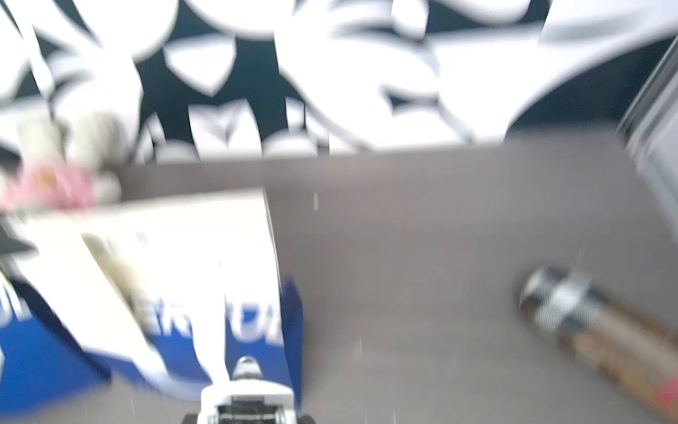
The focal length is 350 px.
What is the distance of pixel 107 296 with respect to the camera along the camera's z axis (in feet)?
0.668

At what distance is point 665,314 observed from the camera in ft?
1.354

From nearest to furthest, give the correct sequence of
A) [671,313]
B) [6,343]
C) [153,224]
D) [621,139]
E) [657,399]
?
[153,224] → [6,343] → [657,399] → [671,313] → [621,139]

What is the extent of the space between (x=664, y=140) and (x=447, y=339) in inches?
15.07

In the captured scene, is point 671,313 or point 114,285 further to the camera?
point 671,313

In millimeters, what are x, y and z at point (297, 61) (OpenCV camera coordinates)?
(-64, -199, 511)

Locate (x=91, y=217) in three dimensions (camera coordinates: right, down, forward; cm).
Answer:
(-14.1, 0.3, 17.5)

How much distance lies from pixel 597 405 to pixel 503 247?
163 mm

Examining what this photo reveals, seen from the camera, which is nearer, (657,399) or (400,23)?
(657,399)

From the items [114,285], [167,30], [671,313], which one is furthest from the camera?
[167,30]

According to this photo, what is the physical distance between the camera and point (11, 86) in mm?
509

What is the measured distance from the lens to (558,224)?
482 millimetres

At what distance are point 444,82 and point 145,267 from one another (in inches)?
18.37

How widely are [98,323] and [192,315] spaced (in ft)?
0.256

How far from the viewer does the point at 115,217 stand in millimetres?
175

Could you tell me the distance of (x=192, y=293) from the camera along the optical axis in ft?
0.699

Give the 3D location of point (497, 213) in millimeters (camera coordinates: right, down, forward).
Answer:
(188, 4, 496)

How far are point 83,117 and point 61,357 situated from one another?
39.9 centimetres

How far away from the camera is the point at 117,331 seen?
0.230 metres

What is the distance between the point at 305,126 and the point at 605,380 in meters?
0.453

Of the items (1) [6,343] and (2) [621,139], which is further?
(2) [621,139]

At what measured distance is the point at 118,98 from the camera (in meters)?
0.537

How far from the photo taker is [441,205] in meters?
0.508
